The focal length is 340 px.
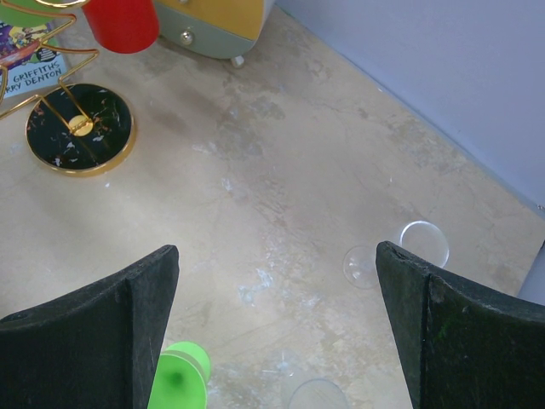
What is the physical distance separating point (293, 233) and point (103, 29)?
0.370 m

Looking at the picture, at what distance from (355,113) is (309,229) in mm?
242

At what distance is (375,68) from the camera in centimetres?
64.3

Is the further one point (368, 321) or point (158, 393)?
point (368, 321)

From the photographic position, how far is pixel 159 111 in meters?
0.561

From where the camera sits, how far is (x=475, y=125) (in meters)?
0.601

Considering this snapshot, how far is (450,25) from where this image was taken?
503 mm

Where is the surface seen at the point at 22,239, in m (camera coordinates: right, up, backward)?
(-0.366, -0.043, -0.472)

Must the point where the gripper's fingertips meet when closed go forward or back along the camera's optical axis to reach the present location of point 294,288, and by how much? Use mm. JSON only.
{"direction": "forward", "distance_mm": 361}

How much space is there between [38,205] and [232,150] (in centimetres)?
30.1

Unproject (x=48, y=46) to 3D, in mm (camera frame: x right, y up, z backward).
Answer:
(-374, 265, -538)

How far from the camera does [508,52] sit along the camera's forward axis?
0.481m

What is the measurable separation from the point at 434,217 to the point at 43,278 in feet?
2.030

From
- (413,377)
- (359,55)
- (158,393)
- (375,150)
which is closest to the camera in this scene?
(413,377)

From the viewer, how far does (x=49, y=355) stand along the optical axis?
0.066 meters

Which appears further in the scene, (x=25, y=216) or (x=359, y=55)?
(x=359, y=55)

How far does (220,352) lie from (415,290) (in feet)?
1.385

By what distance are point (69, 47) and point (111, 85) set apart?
10.4 centimetres

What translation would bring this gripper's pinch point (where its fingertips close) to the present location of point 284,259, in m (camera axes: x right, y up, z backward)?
(0.011, -0.063, -0.371)

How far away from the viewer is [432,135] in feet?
2.071

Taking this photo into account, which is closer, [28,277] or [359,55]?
[28,277]

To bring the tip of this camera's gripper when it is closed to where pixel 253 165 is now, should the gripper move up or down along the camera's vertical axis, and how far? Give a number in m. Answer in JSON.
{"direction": "up", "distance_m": 0.088}

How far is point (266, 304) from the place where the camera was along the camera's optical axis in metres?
0.497

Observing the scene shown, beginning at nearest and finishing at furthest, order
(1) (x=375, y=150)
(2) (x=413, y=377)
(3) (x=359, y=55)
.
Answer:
(2) (x=413, y=377), (1) (x=375, y=150), (3) (x=359, y=55)

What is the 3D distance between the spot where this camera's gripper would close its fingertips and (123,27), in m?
0.377

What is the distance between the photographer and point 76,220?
49.1 cm

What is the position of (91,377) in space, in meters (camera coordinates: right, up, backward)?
(-0.045, -0.041, -0.080)
